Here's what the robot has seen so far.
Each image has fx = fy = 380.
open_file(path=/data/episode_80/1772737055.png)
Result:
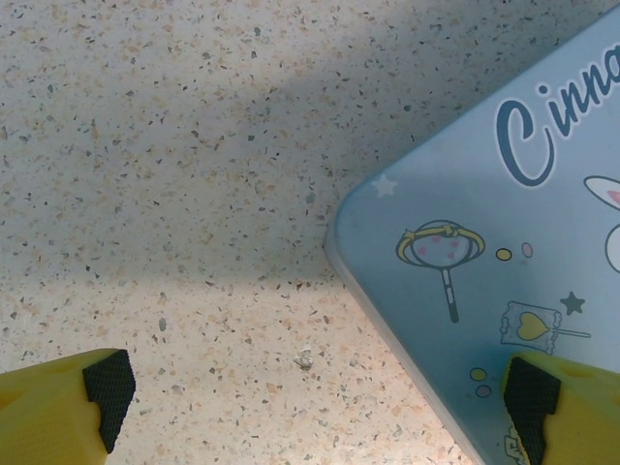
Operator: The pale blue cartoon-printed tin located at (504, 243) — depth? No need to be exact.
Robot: It's about 101 mm away.
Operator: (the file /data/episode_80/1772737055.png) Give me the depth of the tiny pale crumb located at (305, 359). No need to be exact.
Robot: 164 mm, roughly.
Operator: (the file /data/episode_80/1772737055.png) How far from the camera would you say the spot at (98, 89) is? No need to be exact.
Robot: Close to 173 mm.
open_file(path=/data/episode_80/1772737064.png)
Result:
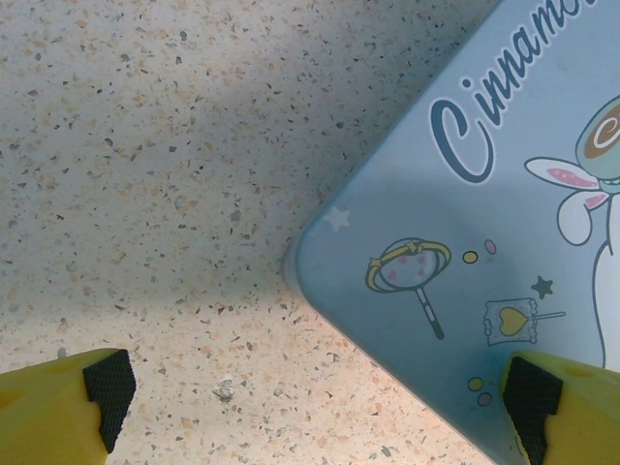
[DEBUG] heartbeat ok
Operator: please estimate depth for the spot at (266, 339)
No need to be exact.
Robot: The spot at (266, 339) sits about 156 mm away.
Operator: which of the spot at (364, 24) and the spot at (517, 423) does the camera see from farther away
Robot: Farther: the spot at (364, 24)
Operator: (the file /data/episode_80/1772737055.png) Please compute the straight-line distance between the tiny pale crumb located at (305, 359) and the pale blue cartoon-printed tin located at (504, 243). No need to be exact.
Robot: 99 mm or so.
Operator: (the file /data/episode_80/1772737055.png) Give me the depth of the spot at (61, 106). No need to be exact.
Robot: It's roughly 172 mm from the lens.
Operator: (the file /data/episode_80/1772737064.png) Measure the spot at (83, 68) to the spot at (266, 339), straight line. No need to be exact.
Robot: Straight line: 138 mm.
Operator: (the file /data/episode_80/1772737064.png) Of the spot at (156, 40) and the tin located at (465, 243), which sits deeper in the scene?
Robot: My answer is the spot at (156, 40).
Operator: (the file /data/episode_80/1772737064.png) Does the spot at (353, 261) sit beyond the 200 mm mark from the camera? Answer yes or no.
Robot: No.
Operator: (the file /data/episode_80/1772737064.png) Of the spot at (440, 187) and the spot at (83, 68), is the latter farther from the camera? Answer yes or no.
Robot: Yes.
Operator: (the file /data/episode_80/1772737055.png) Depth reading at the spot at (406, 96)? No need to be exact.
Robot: About 177 mm from the camera.
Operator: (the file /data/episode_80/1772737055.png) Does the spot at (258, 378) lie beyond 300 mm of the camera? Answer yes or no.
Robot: No.
